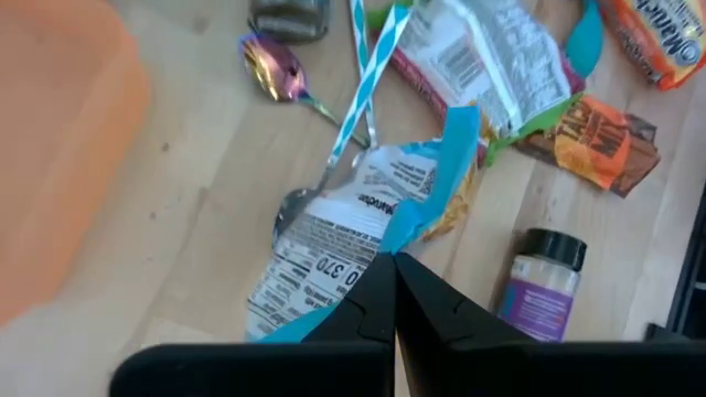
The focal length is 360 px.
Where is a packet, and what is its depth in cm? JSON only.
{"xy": [599, 143], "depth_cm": 29.3}
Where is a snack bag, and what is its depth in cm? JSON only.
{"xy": [655, 25], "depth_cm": 30.0}
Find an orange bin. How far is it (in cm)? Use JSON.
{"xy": [74, 86], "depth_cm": 23.1}
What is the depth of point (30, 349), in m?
0.220
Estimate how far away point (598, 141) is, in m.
0.293
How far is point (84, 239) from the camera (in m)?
0.229
